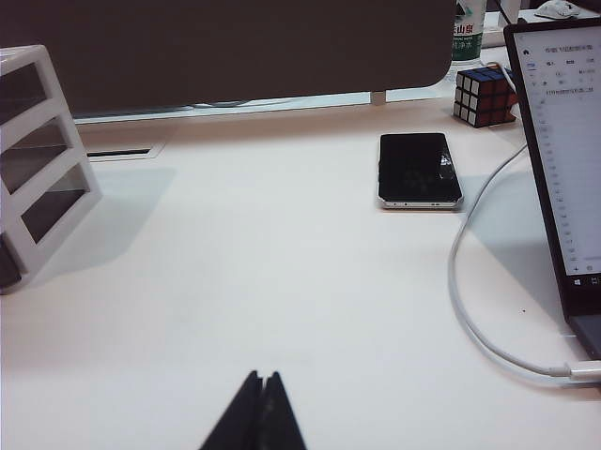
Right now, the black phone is 0.380 m from the gripper tips.
